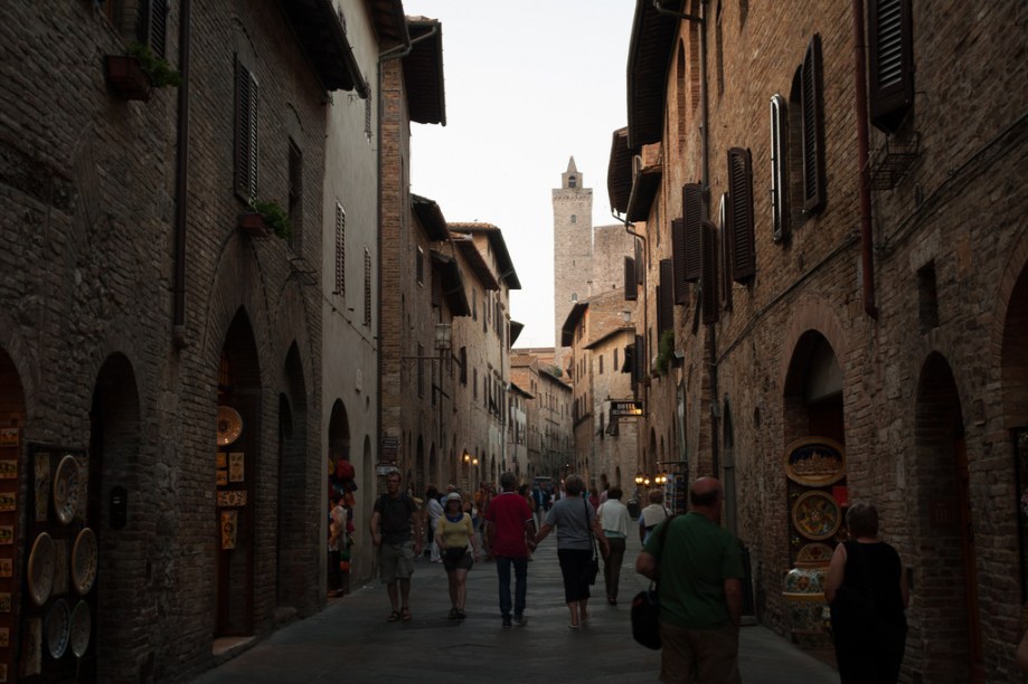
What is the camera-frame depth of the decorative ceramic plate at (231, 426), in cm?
1276.6
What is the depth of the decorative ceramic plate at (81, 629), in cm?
821.9
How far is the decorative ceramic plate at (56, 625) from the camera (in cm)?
777.3
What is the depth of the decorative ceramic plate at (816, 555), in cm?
1217.2
